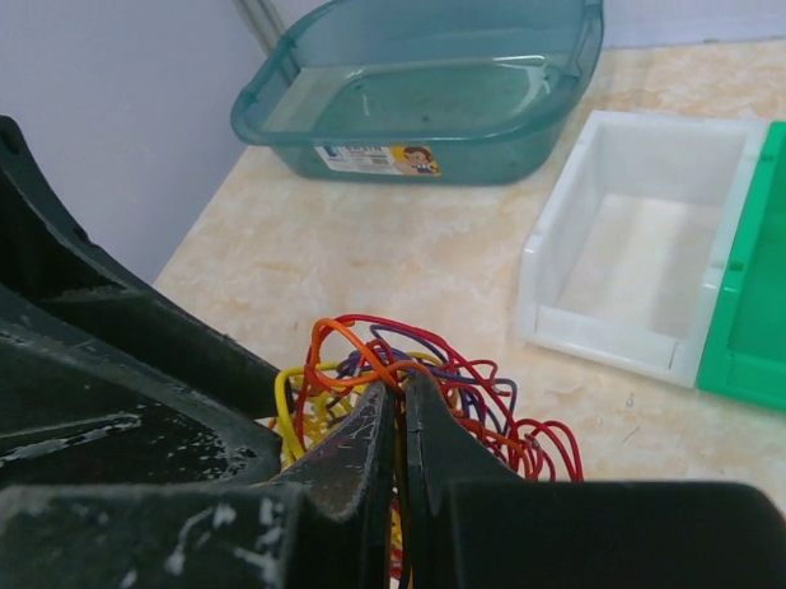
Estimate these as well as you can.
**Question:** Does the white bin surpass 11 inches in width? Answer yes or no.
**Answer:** No

